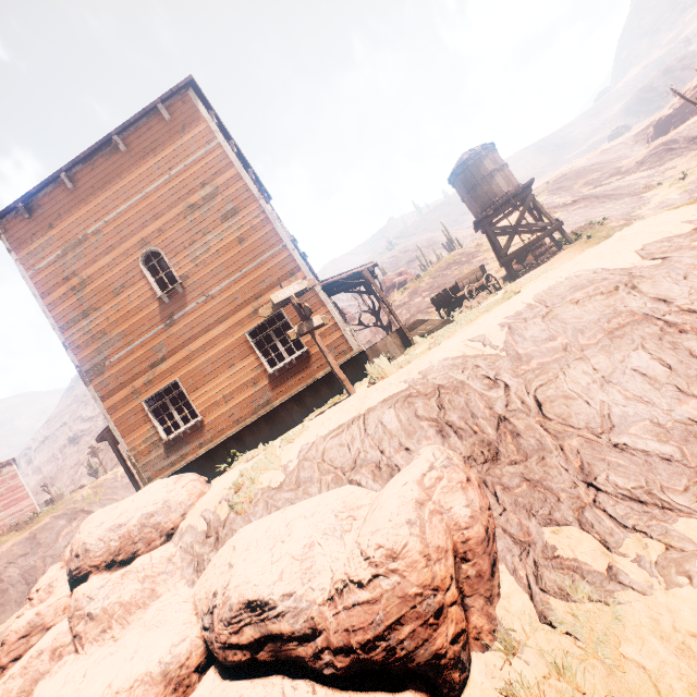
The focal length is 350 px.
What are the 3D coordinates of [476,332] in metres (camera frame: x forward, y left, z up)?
(5.54, -2.04, 0.25)

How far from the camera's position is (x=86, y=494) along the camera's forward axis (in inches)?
1080

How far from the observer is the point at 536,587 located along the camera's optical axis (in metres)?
3.23

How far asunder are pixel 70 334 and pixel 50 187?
4.94 metres

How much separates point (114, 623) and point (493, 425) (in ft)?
19.1

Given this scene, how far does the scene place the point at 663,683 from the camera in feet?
7.60

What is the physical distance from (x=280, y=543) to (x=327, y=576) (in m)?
0.80

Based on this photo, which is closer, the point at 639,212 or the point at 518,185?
the point at 518,185

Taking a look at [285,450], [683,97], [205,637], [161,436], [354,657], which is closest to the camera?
[354,657]

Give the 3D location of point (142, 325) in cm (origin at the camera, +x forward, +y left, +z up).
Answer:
(1119, 663, 75)

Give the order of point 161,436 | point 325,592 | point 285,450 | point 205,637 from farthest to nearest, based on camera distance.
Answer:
1. point 161,436
2. point 285,450
3. point 205,637
4. point 325,592

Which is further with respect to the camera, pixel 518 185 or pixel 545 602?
pixel 518 185

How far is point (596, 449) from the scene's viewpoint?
3684 millimetres

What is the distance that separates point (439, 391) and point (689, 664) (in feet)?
10.5

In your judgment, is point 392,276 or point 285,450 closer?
point 285,450

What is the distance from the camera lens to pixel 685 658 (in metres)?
2.40

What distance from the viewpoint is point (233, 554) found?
4.61 m

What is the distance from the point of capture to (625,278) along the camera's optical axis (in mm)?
4668

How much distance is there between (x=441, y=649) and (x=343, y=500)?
190 cm

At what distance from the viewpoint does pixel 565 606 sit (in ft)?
9.95

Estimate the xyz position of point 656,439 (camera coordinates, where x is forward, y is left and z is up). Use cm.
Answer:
(348, -307, -91)

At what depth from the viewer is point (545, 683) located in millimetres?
2705

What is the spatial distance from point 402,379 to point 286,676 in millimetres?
3869
